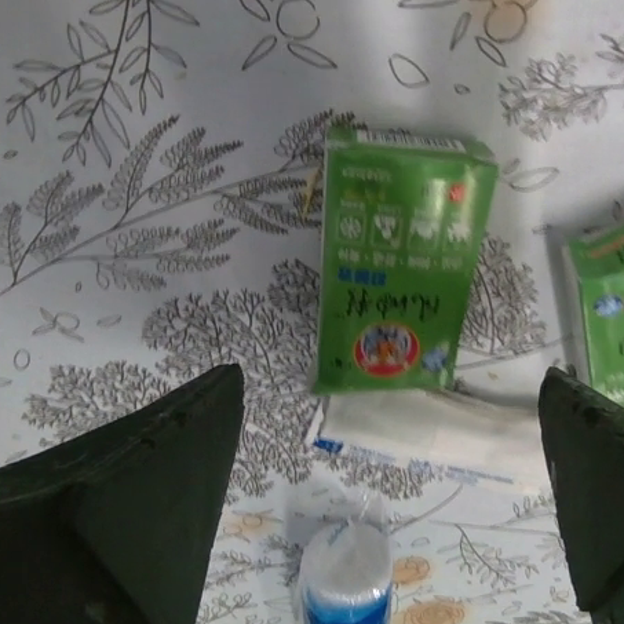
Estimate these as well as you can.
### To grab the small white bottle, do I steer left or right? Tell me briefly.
Left, judging by the image.

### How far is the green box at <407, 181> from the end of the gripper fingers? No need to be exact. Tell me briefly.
Approximately 5 centimetres.

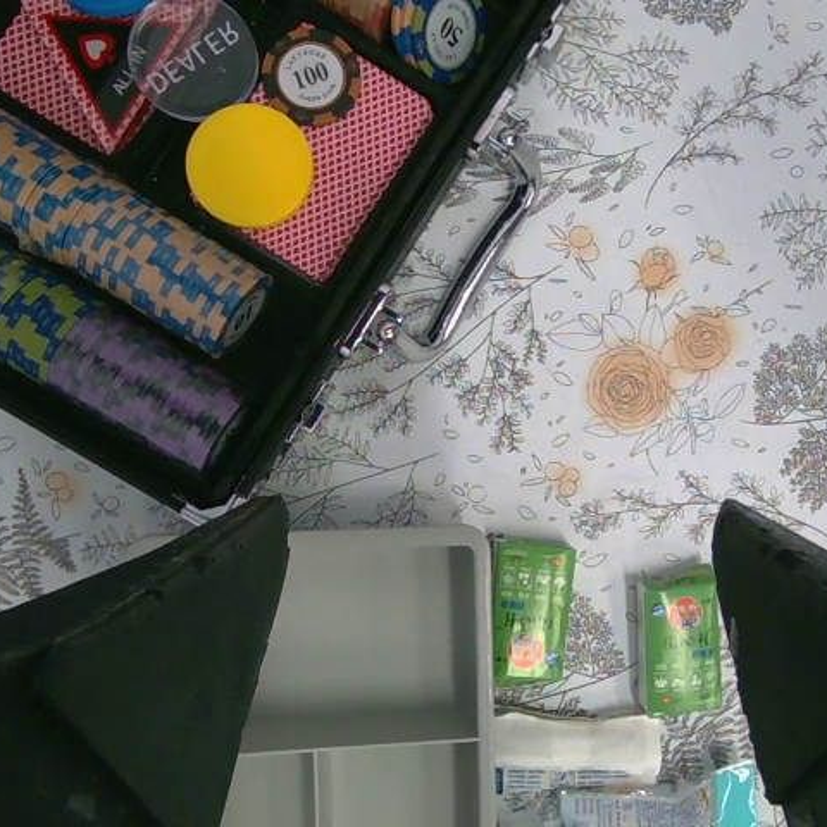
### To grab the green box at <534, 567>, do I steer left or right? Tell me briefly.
Right, judging by the image.

